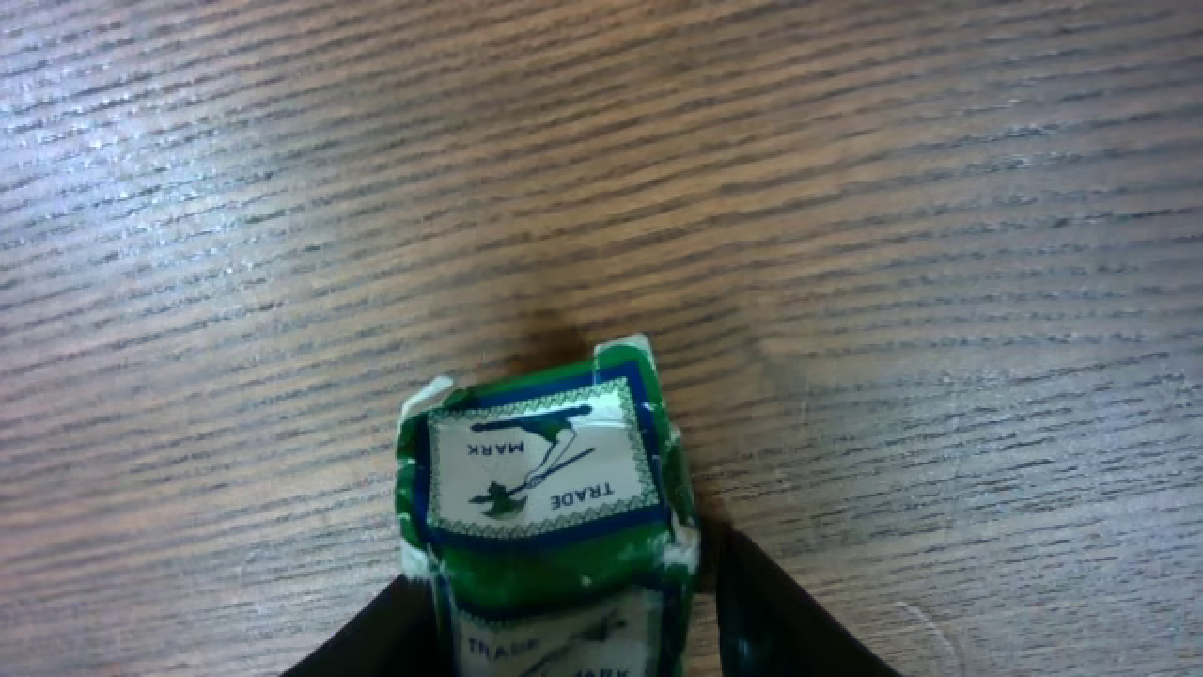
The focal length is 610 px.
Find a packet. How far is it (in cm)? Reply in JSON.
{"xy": [549, 518], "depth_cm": 6.4}
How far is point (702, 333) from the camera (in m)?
0.086
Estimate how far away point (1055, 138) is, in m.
0.078
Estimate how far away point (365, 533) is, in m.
0.097
